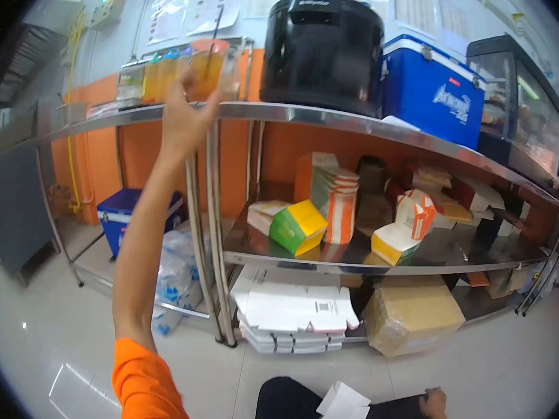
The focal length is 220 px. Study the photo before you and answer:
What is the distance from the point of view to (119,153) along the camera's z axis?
1.166 m

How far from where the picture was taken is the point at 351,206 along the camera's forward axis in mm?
598

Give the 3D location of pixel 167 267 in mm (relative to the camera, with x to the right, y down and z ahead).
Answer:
(-439, 226, 734)

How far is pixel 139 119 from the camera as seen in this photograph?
3.340 feet

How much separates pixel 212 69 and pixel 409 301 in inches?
35.92

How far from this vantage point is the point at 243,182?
42.70 inches

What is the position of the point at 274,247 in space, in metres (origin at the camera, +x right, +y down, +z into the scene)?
(-0.015, 0.111, 0.616)

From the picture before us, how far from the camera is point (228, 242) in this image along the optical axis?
657mm

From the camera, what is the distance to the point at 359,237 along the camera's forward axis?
3.084 feet

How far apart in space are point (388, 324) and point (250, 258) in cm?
49.9

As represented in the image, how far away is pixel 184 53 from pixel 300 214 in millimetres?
691

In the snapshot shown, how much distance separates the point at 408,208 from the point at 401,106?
0.394 metres

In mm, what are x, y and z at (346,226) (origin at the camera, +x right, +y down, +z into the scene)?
(198, 50, 611)

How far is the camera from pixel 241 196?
1.073 meters

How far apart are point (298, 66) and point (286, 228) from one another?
44.7 centimetres

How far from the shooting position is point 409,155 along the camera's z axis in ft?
2.713

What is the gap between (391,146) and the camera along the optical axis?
862 mm
